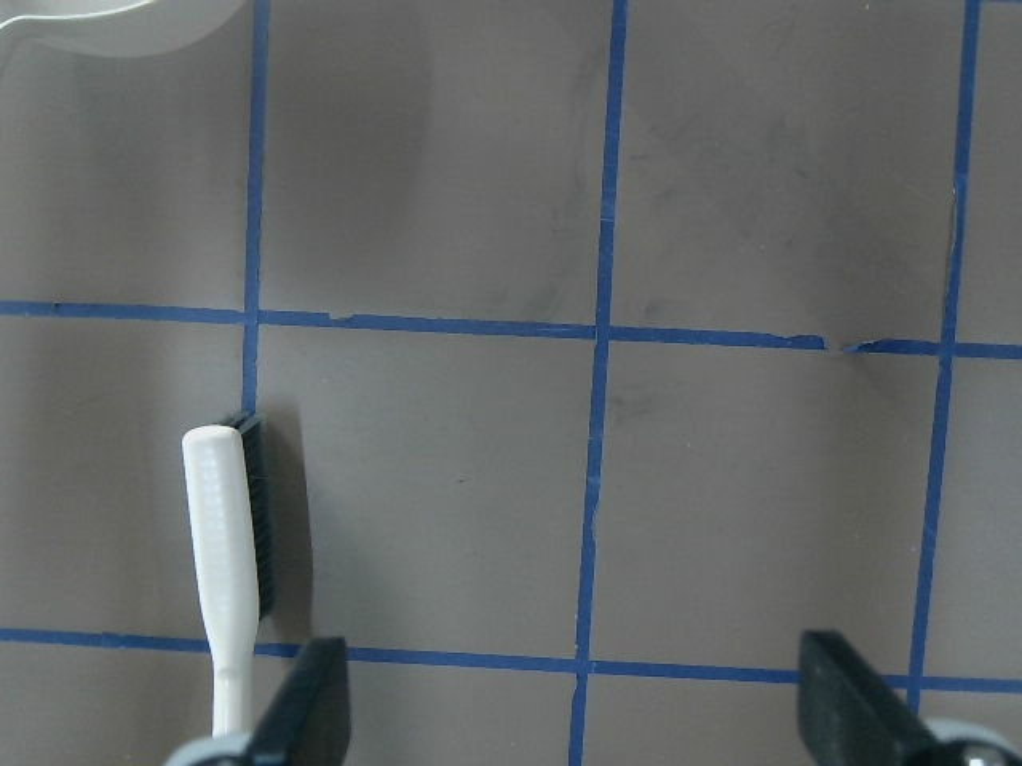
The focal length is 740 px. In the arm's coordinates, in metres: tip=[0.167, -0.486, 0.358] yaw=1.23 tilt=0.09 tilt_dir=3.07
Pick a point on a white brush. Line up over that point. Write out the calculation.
White brush: at (214, 455)
Going straight down, the gripper lands at: (546, 460)
Gap right in the image ≈ -0.208 m
Gap up in the image ≈ 0.012 m
Image right, in the arm's axes = (cos(yaw), sin(yaw)) = (cos(1.23), sin(1.23)) = (0.334, 0.942)
Image up, in the arm's axes = (-sin(yaw), cos(yaw)) = (-0.942, 0.334)
Move = gap right × image right + gap up × image up = -0.208 × (0.334, 0.942) + 0.012 × (-0.942, 0.334) = (-0.081, -0.192) m
Target = tip + move = (0.167, -0.486) + (-0.081, -0.192) = (0.086, -0.678) m
Length of the move = √((-0.081)² + (-0.192)²) = 0.208 m
Lined up already (within 0.02 m)? 0.208 ≥ 0.02, so no
